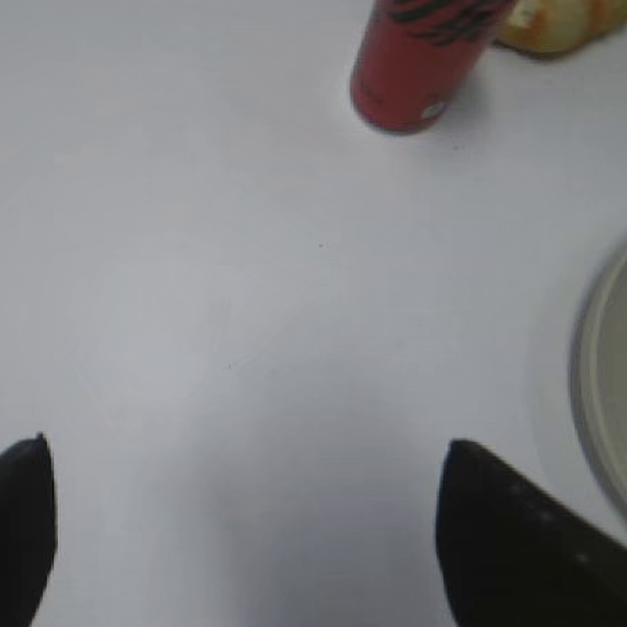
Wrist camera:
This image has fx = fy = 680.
**Question:** The plate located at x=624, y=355 within 20 cm of the fingers' ends? Yes or no?
**Answer:** No

